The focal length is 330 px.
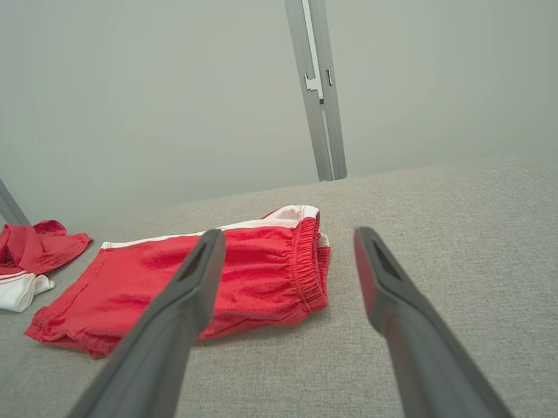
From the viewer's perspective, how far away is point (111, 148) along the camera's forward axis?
0.894 meters

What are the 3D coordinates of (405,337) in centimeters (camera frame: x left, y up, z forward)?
(-2.8, -2.8, 7.1)

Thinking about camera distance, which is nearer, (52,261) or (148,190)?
(52,261)

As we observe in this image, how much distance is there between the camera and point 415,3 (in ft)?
2.128

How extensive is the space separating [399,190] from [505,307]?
22.4 cm

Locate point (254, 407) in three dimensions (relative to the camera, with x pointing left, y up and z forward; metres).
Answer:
(0.018, -0.144, 0.232)

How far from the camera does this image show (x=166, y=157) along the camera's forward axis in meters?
0.886

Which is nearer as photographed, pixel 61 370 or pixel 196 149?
pixel 61 370

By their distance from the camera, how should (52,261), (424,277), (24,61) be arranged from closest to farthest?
(424,277)
(52,261)
(24,61)

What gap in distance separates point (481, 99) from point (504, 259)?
561 mm

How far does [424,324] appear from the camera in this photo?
0.072 meters

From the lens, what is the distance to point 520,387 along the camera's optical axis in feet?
0.669

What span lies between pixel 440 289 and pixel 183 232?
34.0 centimetres

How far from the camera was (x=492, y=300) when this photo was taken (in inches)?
10.22

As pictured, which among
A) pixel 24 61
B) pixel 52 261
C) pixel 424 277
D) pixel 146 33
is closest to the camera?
pixel 424 277

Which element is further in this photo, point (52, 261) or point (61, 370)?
point (52, 261)

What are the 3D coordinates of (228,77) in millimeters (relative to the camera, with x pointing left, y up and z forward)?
(118, 309, 766)

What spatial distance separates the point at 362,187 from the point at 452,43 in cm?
43.6

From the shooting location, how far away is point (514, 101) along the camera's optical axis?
2.298ft

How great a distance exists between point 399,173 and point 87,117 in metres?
0.804

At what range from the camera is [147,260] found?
1.239 ft

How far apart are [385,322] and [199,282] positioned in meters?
0.048

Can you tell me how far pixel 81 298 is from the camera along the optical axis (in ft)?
1.174
